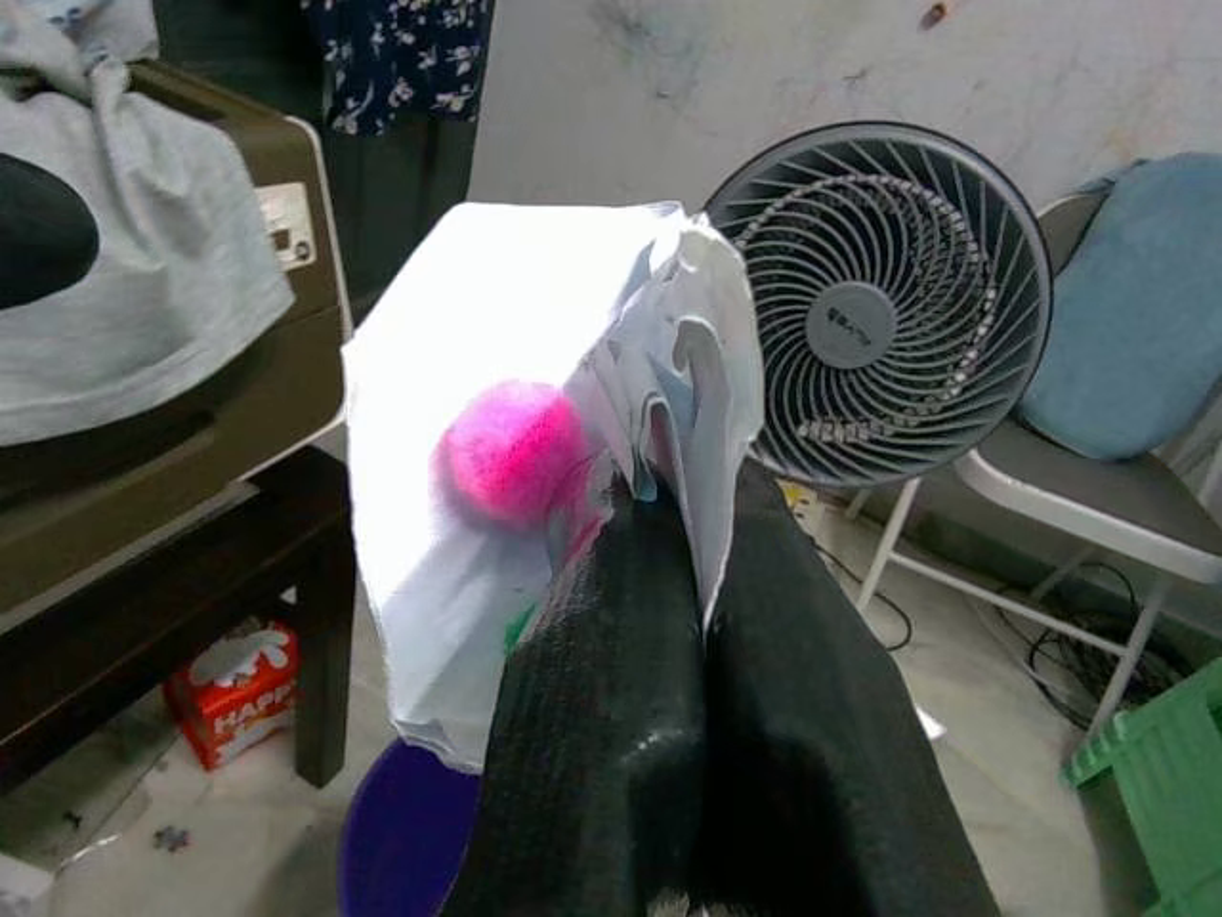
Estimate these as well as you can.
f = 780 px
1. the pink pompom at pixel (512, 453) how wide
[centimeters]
2.2cm.
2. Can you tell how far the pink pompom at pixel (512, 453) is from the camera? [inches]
4.4in.
